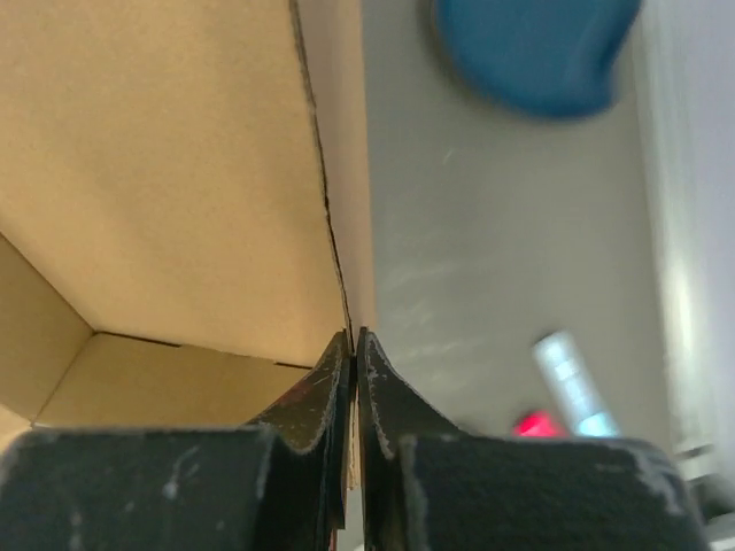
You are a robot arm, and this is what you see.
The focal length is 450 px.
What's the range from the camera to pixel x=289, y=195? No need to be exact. 160 mm or so.
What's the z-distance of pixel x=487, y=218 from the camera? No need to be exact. I'd estimate 364 mm.
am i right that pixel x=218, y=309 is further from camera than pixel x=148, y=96 yes
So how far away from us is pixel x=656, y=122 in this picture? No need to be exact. Approximately 369 mm.
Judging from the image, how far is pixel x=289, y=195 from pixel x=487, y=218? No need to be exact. ~240 mm
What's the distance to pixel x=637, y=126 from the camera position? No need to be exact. Somewhere near 368 mm.
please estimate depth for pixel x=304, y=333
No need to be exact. About 227 mm.
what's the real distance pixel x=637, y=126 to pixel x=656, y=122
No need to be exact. Estimated: 17 mm.
